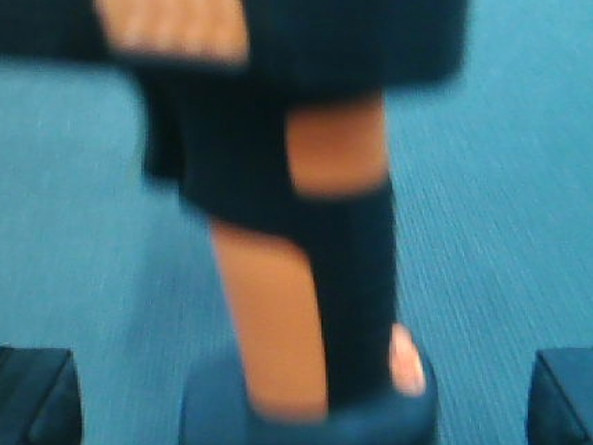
From the viewpoint of this photo, the spot at (347, 434) is 7 inches away.
Looking at the spot at (32, 240) and the spot at (541, 315), the camera sits closer to the spot at (541, 315).
The distance from the camera to the spot at (155, 101) is 5 inches.
The real-world distance between the spot at (541, 315) and the spot at (347, 434) is approximately 4 inches.
Taking the spot at (143, 0) as the reference, the spot at (428, 345) is farther away by 5 inches.
The spot at (155, 101) lies at a distance from the spot at (32, 240) of about 7 inches.
Along the camera's viewing axis, the spot at (550, 251) is 10 inches out.
